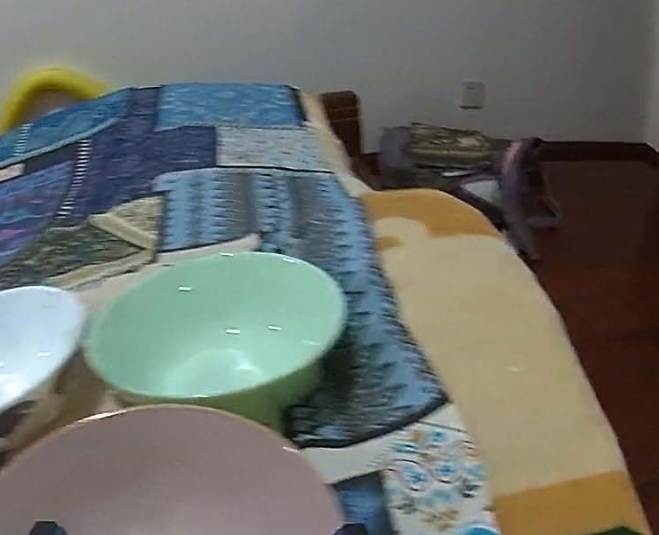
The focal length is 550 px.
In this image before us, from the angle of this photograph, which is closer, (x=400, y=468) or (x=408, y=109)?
(x=400, y=468)

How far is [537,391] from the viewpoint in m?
0.25

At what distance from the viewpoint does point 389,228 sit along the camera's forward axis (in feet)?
1.17

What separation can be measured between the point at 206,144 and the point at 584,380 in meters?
0.48

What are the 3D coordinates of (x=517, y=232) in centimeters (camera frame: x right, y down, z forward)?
(47.4, -10.7, 133.6)

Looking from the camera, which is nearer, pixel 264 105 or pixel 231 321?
pixel 231 321

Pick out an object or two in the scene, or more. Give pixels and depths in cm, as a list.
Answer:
- green bowl (221,339): 33.6 cm
- wooden floor (648,312): 126.3 cm
- yellow blanket (488,347): 27.4 cm

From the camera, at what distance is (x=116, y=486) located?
8.02 inches

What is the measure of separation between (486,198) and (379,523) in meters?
1.24

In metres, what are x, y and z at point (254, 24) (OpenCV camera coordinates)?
(-0.162, -0.669, 1.391)

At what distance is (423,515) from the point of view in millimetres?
208

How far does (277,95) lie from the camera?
0.77m

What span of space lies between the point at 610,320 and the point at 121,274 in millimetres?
1189

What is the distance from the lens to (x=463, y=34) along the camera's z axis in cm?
154.4

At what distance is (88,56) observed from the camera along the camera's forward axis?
4.288 feet

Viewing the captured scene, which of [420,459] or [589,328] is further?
[589,328]

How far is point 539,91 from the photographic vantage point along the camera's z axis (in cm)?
170.4

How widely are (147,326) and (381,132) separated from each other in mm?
1442
